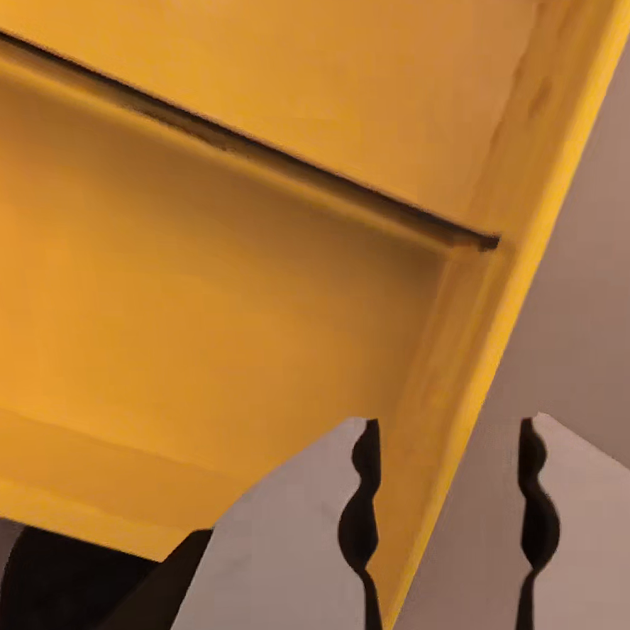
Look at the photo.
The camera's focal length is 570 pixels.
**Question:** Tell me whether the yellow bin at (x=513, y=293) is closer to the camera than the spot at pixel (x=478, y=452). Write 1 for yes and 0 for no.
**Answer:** 1

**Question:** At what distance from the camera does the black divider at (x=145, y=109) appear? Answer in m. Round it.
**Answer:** Maybe 0.25 m.

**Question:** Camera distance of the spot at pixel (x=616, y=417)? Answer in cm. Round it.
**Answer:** Roughly 24 cm.

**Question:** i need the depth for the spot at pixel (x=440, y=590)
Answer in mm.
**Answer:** That's 255 mm.

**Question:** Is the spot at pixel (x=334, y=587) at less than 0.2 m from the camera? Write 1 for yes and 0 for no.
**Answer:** 1

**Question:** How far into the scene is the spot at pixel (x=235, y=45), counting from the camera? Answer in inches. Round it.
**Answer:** Somewhere near 10 in.

